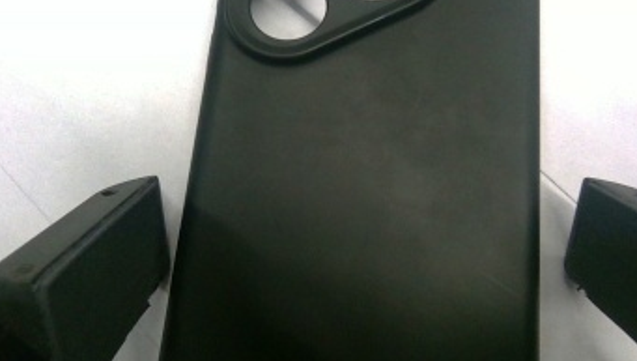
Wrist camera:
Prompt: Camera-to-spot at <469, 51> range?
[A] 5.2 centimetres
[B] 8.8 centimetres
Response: B

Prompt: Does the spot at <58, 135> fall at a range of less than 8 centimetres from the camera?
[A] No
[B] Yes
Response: A

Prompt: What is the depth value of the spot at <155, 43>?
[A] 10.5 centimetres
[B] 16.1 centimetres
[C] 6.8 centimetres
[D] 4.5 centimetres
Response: A

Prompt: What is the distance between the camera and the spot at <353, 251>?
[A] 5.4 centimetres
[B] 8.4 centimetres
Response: B

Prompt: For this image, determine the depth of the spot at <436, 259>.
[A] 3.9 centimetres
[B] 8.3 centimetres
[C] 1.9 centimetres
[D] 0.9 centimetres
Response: B

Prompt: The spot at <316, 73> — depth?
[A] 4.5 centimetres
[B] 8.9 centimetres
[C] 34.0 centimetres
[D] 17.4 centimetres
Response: B

